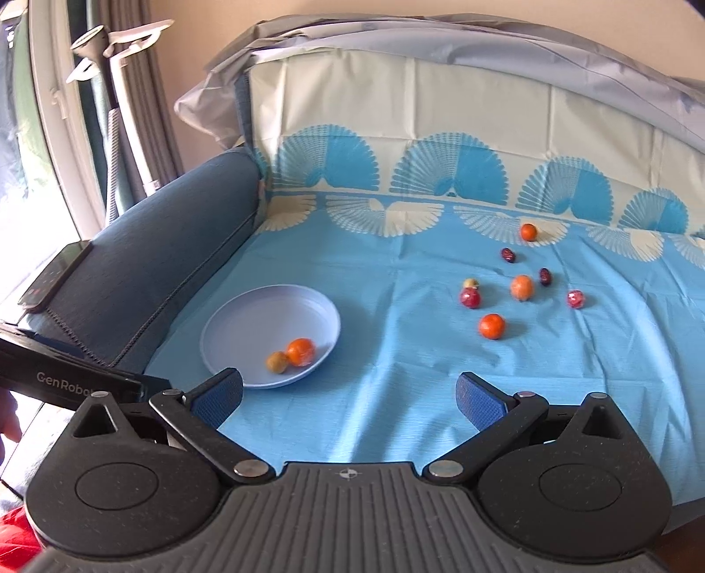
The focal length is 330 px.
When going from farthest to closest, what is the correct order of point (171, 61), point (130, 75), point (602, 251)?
point (171, 61), point (130, 75), point (602, 251)

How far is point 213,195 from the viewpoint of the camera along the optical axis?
0.618m

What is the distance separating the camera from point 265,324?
478 mm

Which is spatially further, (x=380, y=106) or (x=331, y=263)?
(x=380, y=106)

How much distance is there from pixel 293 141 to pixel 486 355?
62.7cm

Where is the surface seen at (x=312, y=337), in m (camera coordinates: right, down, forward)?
(-0.052, 0.058, 0.451)

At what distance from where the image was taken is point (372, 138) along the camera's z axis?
0.689m

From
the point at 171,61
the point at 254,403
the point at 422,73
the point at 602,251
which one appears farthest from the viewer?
the point at 171,61

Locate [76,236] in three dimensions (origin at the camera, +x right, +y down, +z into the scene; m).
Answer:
(-1.019, -0.221, 0.904)

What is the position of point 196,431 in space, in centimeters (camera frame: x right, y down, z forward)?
(-3.7, 3.3, 6.9)

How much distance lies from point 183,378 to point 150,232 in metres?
0.253

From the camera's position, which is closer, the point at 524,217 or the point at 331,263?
the point at 331,263

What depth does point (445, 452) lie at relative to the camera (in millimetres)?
305

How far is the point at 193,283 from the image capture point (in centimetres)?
55.2

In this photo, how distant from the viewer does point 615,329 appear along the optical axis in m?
0.395

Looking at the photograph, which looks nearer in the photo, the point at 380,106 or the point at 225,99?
the point at 380,106

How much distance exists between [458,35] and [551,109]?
0.857 feet

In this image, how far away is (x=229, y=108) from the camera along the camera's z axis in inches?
28.84

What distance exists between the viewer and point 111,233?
440 millimetres

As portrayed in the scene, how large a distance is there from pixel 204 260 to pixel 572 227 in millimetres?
788

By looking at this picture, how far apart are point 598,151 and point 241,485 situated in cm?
86.9

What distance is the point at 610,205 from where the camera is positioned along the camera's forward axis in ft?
1.982

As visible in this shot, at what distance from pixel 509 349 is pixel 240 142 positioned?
2.756ft
